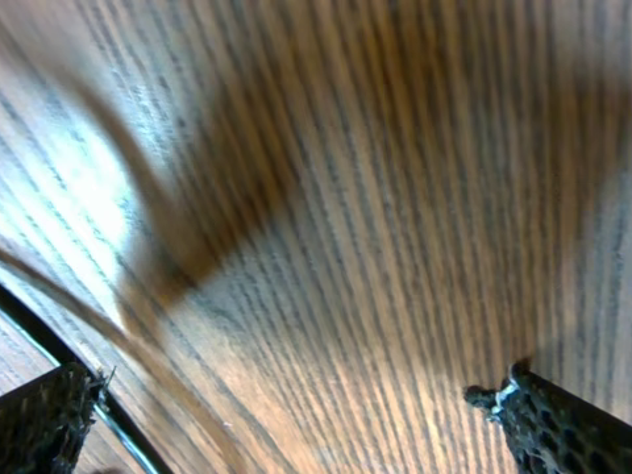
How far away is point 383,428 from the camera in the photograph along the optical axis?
111 millimetres

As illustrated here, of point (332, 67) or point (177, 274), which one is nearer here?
point (332, 67)

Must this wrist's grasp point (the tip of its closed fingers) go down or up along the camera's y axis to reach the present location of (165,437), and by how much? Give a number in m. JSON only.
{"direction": "down", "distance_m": 0.026}

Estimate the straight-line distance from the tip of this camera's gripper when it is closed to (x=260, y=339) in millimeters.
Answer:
14

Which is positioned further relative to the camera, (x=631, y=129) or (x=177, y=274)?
(x=177, y=274)

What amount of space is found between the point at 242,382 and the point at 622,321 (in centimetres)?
8.4

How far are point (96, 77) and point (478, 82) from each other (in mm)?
62

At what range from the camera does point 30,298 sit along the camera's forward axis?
4.00 inches

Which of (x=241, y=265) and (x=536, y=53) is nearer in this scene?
(x=536, y=53)

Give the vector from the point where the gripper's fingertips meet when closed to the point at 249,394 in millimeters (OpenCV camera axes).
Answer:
(-13, 7, 15)

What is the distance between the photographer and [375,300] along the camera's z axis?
0.090 meters

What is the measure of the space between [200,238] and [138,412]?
0.220 ft

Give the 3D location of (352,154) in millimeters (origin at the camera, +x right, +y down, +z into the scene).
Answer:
(6, -14, 74)

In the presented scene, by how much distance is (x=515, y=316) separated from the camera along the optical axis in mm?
87

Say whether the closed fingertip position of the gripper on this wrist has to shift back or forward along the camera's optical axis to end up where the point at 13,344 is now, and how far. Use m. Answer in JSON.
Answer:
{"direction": "forward", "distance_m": 0.017}

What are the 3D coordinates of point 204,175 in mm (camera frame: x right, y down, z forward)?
(-21, -11, 79)

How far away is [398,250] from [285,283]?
0.080 feet

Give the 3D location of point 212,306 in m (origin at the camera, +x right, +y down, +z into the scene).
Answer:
(-0.023, 0.016, 0.096)

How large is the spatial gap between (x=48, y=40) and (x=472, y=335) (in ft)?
0.318

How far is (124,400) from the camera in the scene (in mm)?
119

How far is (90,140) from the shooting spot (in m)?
0.078

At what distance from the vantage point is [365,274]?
3.40 inches

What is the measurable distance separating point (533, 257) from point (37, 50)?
95 mm

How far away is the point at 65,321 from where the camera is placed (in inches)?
4.13

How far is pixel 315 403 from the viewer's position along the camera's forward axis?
0.109 m
